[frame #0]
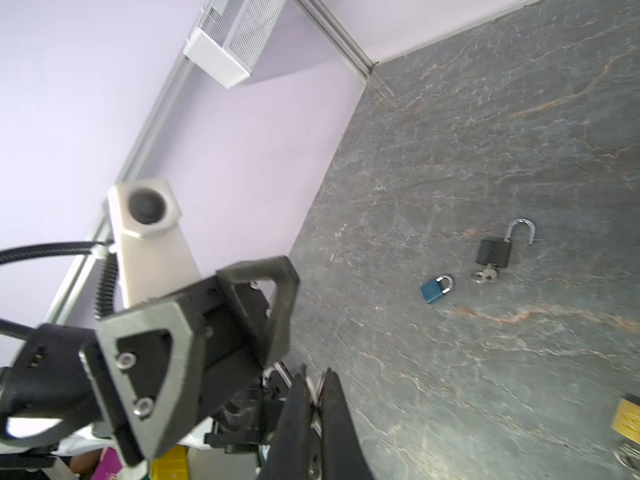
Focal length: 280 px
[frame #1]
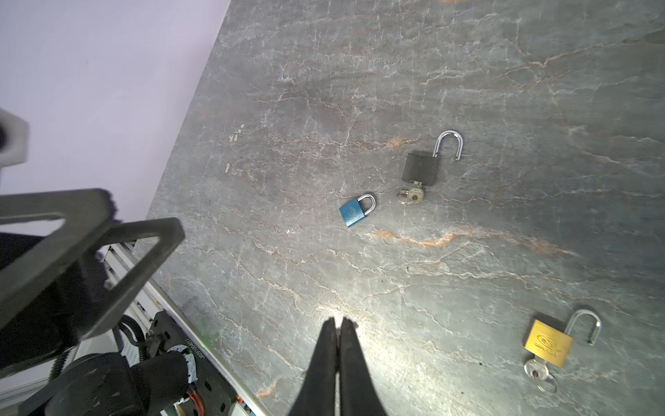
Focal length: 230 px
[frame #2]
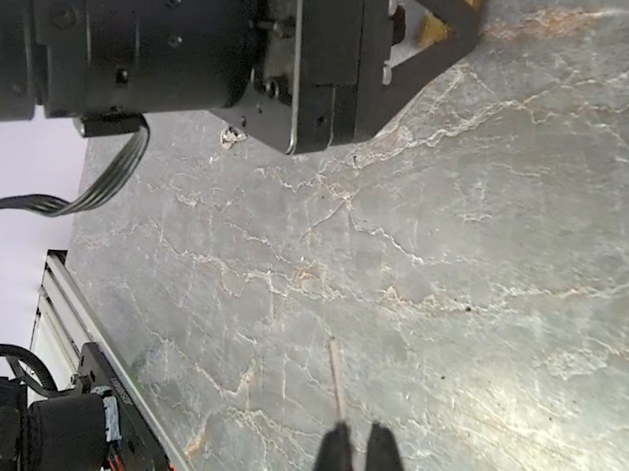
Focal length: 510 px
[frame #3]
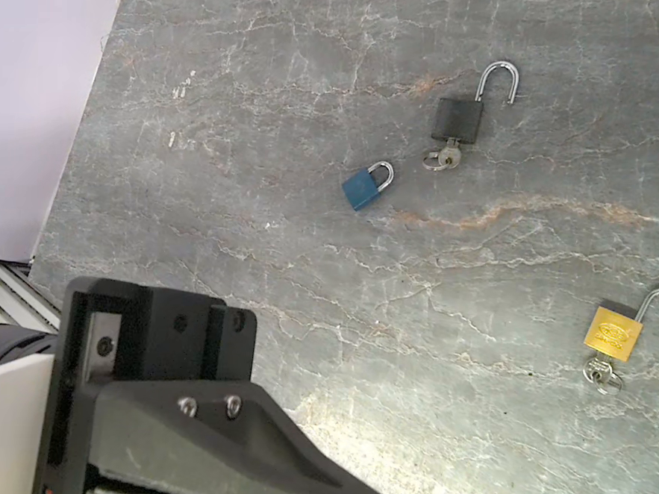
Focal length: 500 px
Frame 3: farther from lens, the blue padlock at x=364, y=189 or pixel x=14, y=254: pixel x=14, y=254
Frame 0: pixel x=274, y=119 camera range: 67.9 cm
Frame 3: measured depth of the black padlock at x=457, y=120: 38.6 cm
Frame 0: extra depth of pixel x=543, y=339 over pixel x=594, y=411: 4.0 cm
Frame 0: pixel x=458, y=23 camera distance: 53.6 cm
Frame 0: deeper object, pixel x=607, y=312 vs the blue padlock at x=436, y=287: the blue padlock at x=436, y=287
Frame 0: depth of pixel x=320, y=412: 8.6 cm
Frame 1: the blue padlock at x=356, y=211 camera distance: 27.0 cm
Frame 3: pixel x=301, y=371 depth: 42.5 cm
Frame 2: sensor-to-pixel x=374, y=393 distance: 25.0 cm
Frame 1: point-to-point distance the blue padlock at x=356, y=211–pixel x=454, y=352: 15.8 cm
